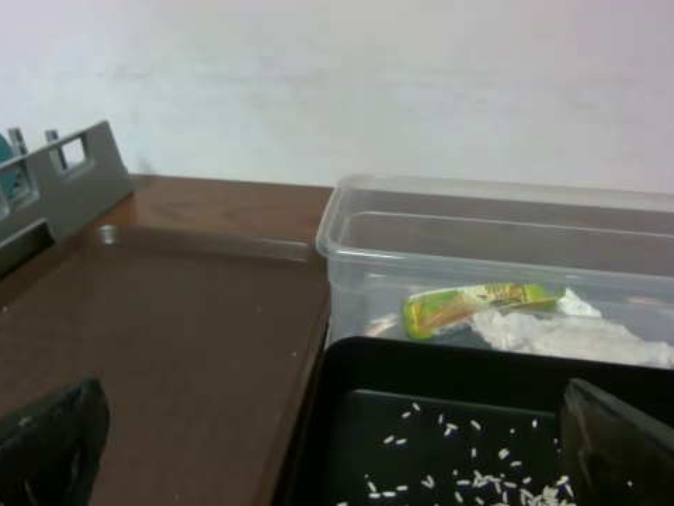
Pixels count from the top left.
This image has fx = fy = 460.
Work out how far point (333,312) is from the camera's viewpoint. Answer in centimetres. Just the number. 32.3
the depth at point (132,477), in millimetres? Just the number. 259
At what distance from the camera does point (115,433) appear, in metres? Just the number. 0.284
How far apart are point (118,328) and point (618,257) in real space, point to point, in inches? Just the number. 17.0
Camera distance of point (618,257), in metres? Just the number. 0.400
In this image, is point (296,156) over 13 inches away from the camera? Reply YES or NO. YES
